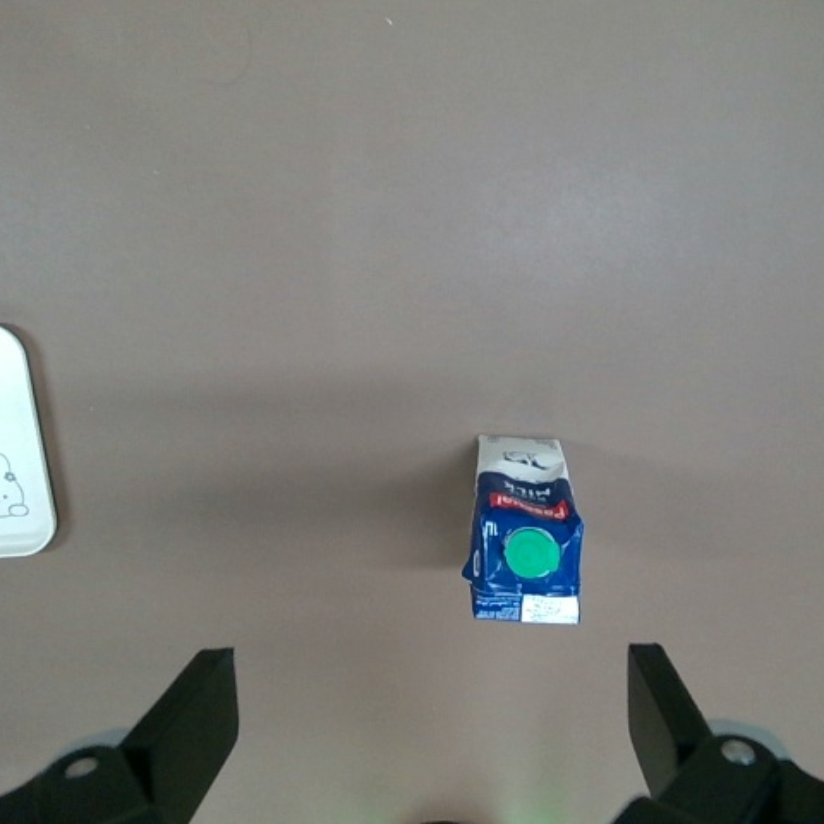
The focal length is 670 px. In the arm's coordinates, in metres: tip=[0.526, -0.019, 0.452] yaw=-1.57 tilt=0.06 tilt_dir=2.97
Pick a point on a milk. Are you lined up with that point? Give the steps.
Milk: pixel (526, 551)
Spot straight below the gripper: (464, 394)
Error right in the picture ≈ 0.043 m
Error up in the picture ≈ -0.073 m
Picture right, in the arm's axes = (cos(yaw), sin(yaw)) = (cos(-1.57), sin(-1.57)) = (0.001, -1.000)
Picture up, in the arm's axes = (-sin(yaw), cos(yaw)) = (1.000, 0.001)
Move = error right × picture right + error up × picture up = 0.043 × (0.001, -1.000) + (-0.073) × (1.000, 0.001) = (-0.073, -0.043) m
Goal = tip + move = (0.526, -0.019) + (-0.073, -0.043) = (0.453, -0.062) m
Distance to move = √((-0.073)² + (-0.043)²) = 0.085 m
Lined up (within 0.02 m)? 0.085 ≥ 0.02, so no
